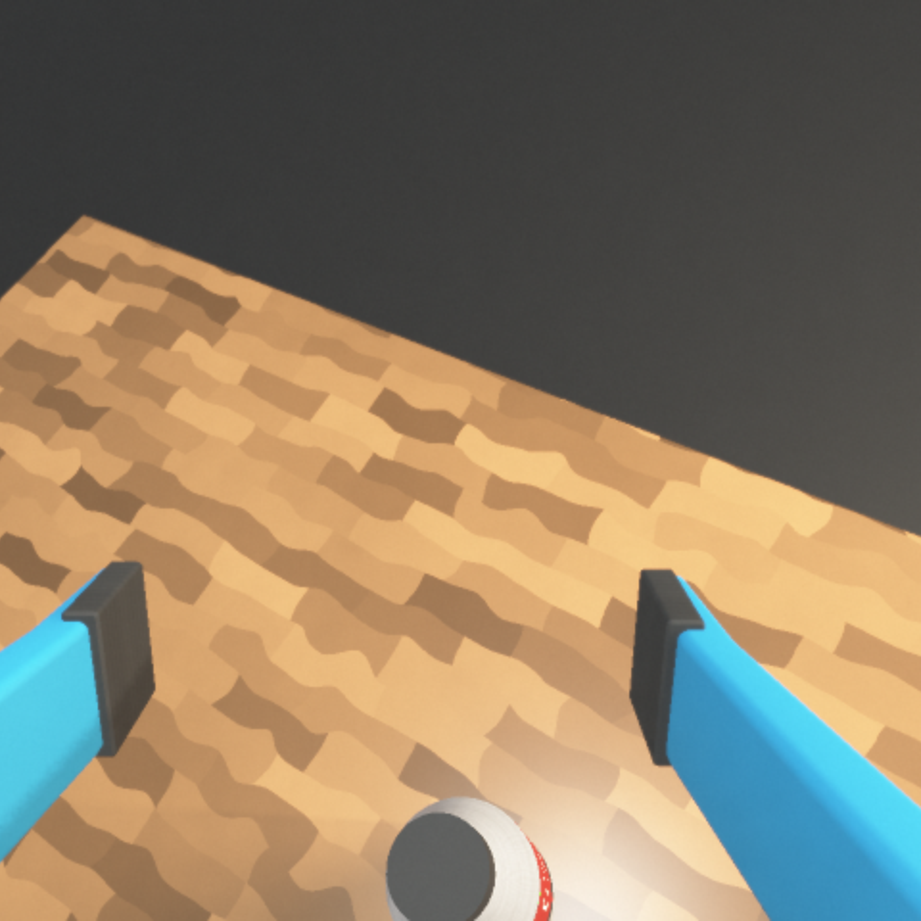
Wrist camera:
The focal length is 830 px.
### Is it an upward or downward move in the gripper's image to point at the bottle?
down

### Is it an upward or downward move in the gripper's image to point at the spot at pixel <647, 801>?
down

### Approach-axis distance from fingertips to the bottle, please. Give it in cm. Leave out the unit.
5.7

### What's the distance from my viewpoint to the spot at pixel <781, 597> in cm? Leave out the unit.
38.1

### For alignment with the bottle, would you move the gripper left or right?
right

